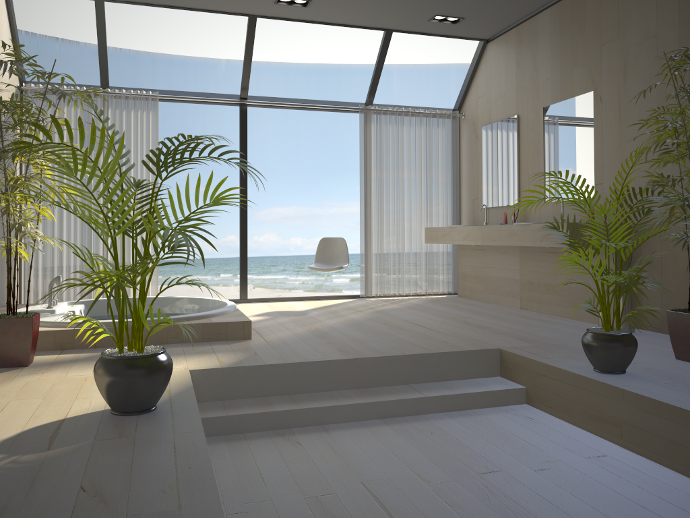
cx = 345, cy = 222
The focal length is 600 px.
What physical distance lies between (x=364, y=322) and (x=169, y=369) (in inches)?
99.3

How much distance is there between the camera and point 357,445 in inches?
107

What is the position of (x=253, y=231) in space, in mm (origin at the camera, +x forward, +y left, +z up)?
(16413, 2531, -234)

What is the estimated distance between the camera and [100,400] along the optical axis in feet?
8.29

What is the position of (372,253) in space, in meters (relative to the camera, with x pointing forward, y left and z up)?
(6.50, -0.30, -0.33)

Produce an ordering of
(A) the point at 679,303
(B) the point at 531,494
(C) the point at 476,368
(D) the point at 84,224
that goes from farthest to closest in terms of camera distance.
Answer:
(D) the point at 84,224
(A) the point at 679,303
(C) the point at 476,368
(B) the point at 531,494

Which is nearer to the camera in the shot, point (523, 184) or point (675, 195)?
point (675, 195)

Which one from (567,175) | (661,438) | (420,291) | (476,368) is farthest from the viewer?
(420,291)

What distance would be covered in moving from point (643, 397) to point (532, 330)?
173 cm

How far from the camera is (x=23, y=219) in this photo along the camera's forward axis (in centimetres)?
313

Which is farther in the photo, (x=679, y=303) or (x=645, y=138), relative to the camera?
(x=645, y=138)

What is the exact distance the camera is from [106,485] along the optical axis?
1.66 metres

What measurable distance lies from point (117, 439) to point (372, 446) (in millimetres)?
1152

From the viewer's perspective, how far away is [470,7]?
5425 mm

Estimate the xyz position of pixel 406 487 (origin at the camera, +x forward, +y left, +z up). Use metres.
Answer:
(2.27, -0.23, -1.00)

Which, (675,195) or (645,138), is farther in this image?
(645,138)

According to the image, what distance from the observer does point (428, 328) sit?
440cm

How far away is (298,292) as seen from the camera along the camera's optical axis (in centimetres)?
1660

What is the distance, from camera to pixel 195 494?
160 cm

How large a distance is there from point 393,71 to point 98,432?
15.8 m

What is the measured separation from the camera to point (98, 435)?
208cm

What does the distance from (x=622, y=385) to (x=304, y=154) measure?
14419mm

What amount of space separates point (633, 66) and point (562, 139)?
910mm
